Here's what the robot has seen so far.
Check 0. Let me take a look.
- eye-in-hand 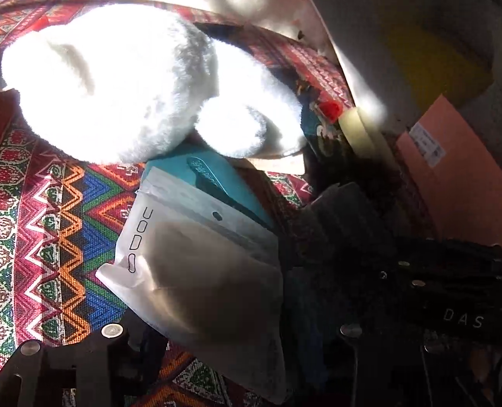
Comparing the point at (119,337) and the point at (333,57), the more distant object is the point at (333,57).
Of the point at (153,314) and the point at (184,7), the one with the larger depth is the point at (184,7).
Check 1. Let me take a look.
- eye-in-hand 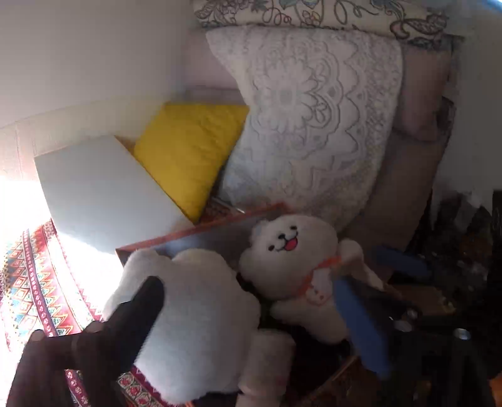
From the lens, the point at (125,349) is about 55 millimetres away.
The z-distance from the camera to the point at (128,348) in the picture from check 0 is 65 millimetres.
